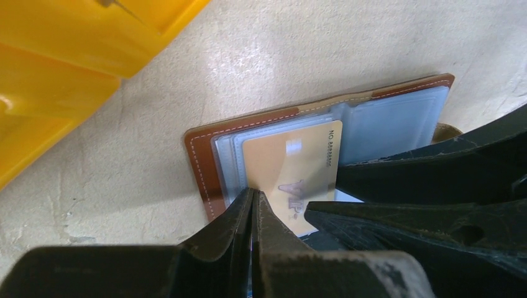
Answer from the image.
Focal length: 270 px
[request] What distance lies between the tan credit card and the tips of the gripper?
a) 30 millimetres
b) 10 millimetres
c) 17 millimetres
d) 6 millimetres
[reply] a
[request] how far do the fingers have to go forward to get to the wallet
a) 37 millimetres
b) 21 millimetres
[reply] a
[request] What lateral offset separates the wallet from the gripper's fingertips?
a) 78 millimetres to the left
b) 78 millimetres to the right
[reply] b
